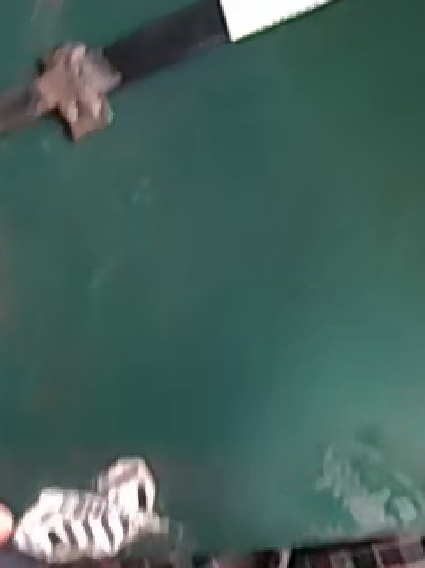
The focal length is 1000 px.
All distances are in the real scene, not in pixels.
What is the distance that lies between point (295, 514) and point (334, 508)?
0.011 metres

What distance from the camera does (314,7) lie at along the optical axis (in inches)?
11.27

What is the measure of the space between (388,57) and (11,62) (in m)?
0.107

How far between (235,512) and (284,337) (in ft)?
0.171

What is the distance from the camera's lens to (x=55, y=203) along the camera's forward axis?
0.947ft

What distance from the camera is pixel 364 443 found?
0.283 metres

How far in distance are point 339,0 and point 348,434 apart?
121mm

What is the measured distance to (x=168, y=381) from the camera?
0.938ft

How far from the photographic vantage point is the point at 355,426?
0.283 meters

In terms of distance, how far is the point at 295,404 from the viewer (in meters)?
0.285

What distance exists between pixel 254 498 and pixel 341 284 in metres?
0.065

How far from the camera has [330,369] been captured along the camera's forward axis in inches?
11.21

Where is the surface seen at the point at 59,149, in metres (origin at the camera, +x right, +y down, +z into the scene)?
(-0.044, -0.039, 0.290)

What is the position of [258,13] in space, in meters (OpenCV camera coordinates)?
(0.013, -0.075, 0.286)

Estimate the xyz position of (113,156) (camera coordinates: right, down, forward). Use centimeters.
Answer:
(-2.8, -3.6, 28.9)

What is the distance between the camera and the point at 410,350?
11.23 inches

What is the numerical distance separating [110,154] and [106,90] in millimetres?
18

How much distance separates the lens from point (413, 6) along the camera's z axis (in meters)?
0.286
